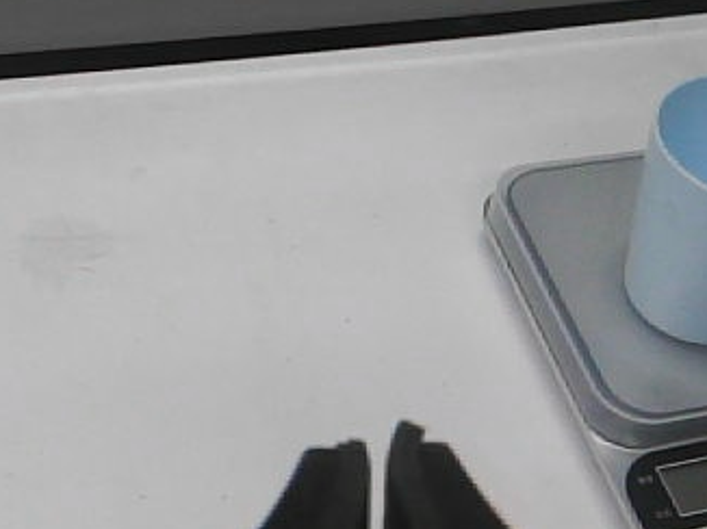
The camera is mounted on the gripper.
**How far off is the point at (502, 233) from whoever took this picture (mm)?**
467 millimeters

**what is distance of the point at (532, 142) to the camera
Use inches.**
21.9 inches

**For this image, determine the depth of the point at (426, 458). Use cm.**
11.5 centimeters

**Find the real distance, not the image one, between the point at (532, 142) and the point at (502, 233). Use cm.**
10.7 centimeters

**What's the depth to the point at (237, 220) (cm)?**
50.2 centimeters

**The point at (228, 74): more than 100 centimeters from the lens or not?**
Nope

